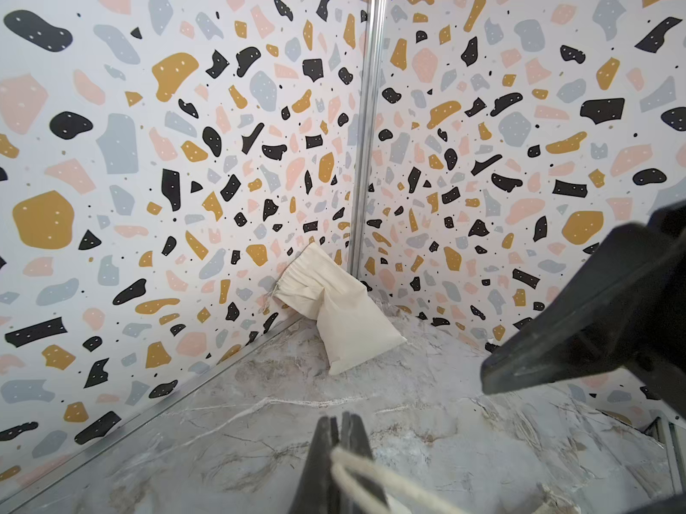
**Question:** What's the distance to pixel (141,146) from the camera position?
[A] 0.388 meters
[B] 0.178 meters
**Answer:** A

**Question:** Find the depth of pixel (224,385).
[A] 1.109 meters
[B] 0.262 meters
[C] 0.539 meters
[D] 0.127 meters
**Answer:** C

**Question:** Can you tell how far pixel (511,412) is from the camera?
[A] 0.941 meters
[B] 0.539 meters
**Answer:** B

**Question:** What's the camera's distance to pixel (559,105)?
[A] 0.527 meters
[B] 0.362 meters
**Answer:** A

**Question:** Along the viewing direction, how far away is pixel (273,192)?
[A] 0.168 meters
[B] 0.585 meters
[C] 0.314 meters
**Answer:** B

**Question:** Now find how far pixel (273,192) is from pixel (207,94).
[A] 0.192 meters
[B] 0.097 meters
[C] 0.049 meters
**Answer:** A

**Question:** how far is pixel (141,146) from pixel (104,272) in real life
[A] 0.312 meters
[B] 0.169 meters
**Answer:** B

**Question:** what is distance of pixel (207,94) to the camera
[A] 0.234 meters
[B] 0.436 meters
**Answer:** B

